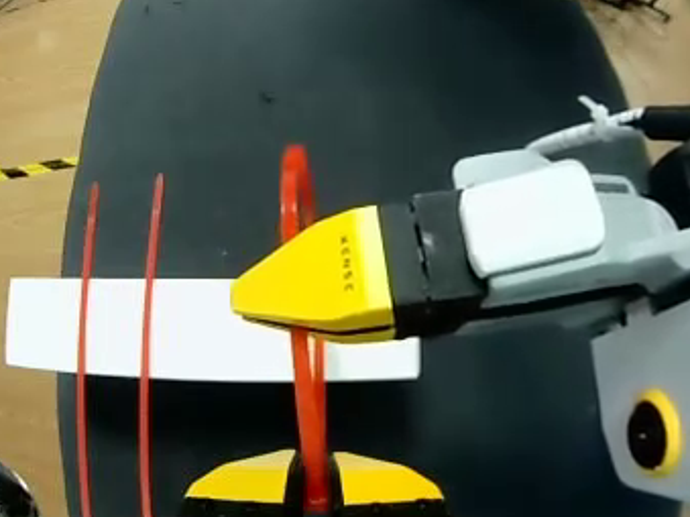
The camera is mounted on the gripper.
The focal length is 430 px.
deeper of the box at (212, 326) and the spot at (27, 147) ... The spot at (27, 147)
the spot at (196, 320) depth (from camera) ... 0.25 metres
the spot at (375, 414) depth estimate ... 0.35 metres
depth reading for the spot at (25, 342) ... 0.22 metres
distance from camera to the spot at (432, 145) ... 0.42 metres
